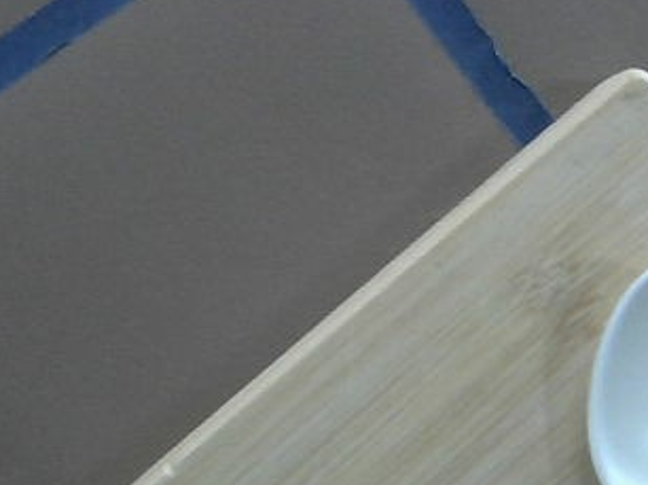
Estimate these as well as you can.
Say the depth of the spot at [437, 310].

18.9 centimetres

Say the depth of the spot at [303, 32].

20.6 centimetres

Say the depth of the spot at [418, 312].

18.9 centimetres

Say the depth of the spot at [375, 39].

20.7 centimetres

